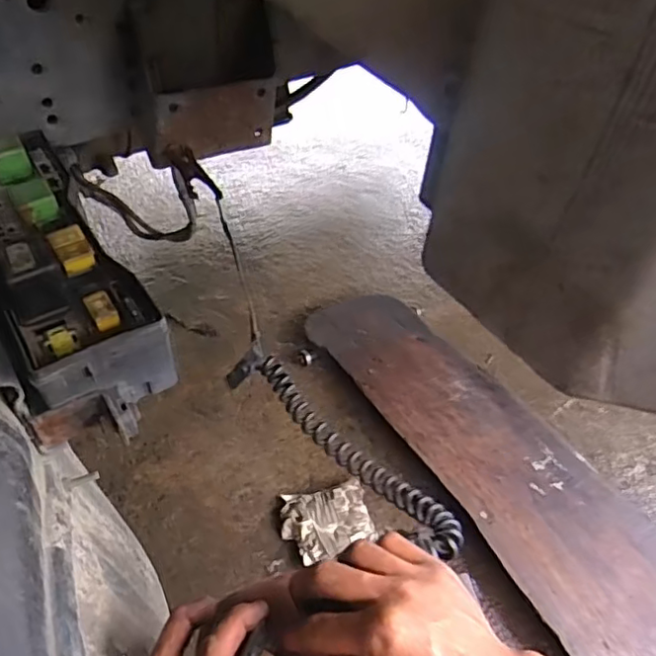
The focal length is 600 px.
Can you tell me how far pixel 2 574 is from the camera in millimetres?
294

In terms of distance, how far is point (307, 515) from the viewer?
2.890ft

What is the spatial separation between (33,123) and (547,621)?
859 mm

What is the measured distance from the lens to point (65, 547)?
36.9 centimetres

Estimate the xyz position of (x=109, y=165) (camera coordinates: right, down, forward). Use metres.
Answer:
(-0.361, -0.265, 0.997)

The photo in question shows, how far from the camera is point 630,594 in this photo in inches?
32.92

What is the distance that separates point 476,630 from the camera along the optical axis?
1.152 feet

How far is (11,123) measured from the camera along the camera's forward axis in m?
0.58

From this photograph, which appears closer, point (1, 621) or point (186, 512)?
point (1, 621)

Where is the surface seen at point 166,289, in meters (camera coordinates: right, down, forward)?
(-0.368, -0.085, 1.365)

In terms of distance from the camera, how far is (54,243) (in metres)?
0.40

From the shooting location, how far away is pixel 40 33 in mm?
545

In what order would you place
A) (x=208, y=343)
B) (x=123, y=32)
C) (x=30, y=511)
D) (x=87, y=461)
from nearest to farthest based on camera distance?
(x=30, y=511) → (x=123, y=32) → (x=87, y=461) → (x=208, y=343)

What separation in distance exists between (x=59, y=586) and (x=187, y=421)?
681 mm

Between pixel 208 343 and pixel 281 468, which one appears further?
pixel 208 343

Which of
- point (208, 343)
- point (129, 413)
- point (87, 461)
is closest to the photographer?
point (129, 413)

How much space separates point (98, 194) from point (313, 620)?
1.998ft

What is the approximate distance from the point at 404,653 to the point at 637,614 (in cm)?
65.8

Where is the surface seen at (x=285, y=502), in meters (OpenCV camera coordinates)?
(-0.067, 0.272, 0.920)

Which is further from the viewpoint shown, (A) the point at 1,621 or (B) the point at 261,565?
(B) the point at 261,565

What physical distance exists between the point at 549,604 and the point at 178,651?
63.3 centimetres

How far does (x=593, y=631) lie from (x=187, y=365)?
77.9 cm

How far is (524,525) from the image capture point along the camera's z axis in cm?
89.7
